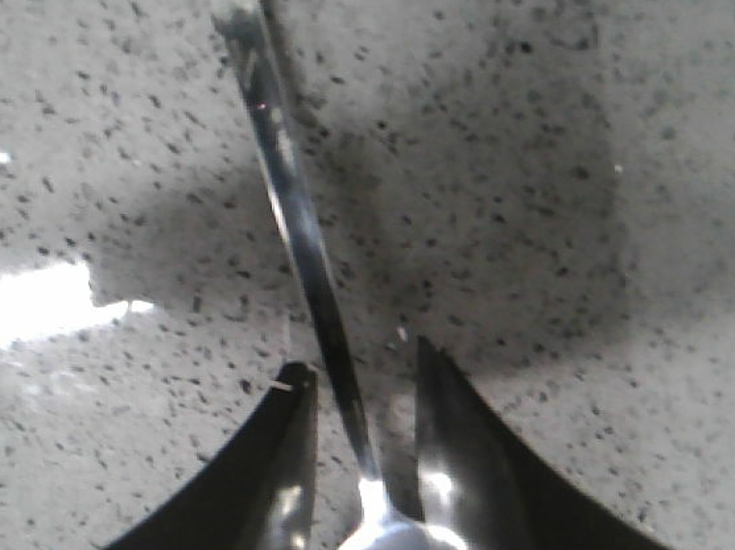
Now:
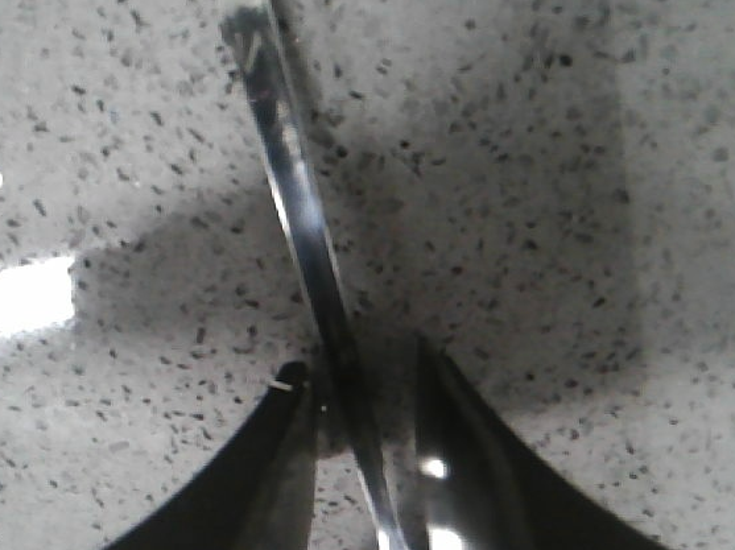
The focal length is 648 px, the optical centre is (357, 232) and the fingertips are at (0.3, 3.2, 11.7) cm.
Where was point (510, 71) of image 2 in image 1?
[475, 58]
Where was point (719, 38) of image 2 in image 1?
[663, 27]
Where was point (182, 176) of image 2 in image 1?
[179, 154]
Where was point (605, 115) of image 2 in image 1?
[562, 98]
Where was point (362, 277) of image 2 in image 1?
[345, 249]
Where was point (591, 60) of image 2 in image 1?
[549, 47]
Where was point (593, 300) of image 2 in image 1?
[556, 269]
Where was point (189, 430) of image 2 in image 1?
[187, 394]
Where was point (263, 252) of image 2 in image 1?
[253, 226]
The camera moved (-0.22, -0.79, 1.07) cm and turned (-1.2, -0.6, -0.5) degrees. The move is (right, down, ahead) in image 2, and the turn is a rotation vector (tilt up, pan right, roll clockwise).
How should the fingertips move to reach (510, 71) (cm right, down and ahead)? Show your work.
In image 1: (475, 58)
Lens distortion: small
Without the rotation = (475, 58) rotated by (1.2, 0.6, 0.5) degrees = (484, 44)
Parallax in y = 44 - 71 = -27 px
Pixels from centre = 44 - 232 = -188 px
Depth = (focal length * move down - pixels from centre * move ahead) / parallax = (648 * (-0.79) - (-188) * 1.07) / (-27) = (-511.92 - (-201.16)) / (-27) = -310.76 / (-27) = 11.5 cm
Right of the camera = (x - centre x) * depth / focal length = (510 - 357) * 11.5 / 648 = 2.7 cm
Down from the camera = (y - centre y) * depth / focal length = (71 - 232) * 11.5 / 648 = -2.9 cm
From the fingertips = (right, down, depth) - fingertips = (2.7, -2.9, 11.5) - (0.3, 3.2, 11.7) = (2.4, -6.1, -0.2) cm
Between the fingers? no
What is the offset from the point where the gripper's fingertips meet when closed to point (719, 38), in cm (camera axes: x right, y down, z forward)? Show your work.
In image 1: (663, 27)
Lens distortion: small
Without the rotation = (663, 27) rotated by (1.2, 0.6, 0.5) degrees = (675, 14)
Parallax in x = 675 - 719 = -44 px
Pixels from centre = 675 - 357 = 318 px
Depth = (focal length * move right - pixels from centre * move ahead) / parallax = (648 * (-0.22) - 318 * 1.07) / (-44) = (-142.56 - 340.26) / (-44) = -482.82 / (-44) = 11.0 cm
Right of the camera = (x - centre x) * depth / focal length = (719 - 357) * 11.0 / 648 = 6.1 cm
Down from the camera = (y - centre y) * depth / focal length = (38 - 232) * 11.0 / 648 = -3.3 cm
From the fingertips = (right, down, depth) - fingertips = (6.1, -3.3, 11.0) - (0.3, 3.2, 11.7) = (5.8, -6.5, -0.7) cm
Between the fingers? no
